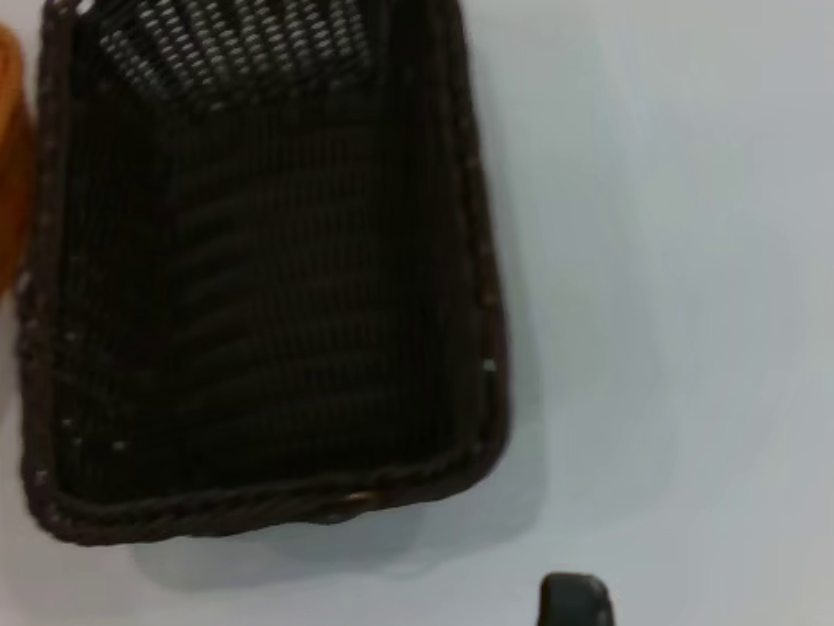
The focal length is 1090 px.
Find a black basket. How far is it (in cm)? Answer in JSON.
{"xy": [257, 253], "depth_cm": 59.2}
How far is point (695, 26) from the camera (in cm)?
60.9
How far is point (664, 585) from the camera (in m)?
0.486
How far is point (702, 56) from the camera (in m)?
0.599
